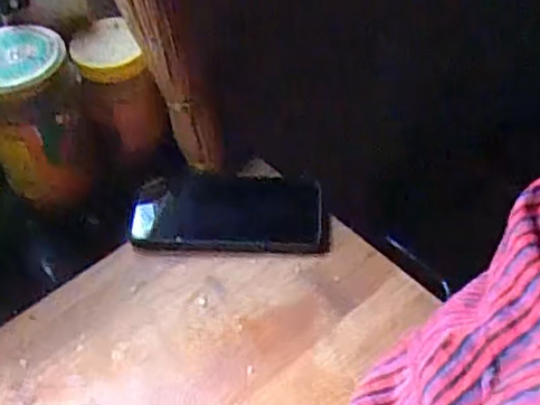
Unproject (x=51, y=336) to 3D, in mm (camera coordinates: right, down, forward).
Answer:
(-172, 106, 559)

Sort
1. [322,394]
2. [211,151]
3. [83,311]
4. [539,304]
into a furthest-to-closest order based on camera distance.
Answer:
[211,151] → [83,311] → [322,394] → [539,304]

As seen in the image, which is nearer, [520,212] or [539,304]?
[539,304]

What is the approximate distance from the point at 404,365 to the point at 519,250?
0.09 m

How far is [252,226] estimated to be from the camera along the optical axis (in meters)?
0.60

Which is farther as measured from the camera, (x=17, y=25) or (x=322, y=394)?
(x=17, y=25)

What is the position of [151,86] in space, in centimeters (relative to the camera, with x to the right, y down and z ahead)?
(-10.3, -10.1, 61.5)

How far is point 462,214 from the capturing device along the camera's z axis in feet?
1.80

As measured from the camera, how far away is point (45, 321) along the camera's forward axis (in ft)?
1.86

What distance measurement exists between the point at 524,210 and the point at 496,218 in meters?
0.17

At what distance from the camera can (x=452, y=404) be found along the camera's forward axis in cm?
32.2

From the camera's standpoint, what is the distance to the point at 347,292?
0.58 m

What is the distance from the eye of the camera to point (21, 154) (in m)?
0.59

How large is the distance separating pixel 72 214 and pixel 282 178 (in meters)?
0.19

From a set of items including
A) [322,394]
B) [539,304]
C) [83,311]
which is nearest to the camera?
[539,304]

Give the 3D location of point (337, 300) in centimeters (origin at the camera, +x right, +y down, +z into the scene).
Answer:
(5.4, 7.9, 57.2)

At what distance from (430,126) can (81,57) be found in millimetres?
305

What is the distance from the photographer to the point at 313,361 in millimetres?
536

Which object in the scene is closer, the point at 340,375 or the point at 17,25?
the point at 340,375

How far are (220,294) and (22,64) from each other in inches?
9.47

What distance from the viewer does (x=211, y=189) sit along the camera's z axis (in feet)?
2.05

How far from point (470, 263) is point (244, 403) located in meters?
0.21

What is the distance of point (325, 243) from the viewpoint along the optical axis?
600 mm
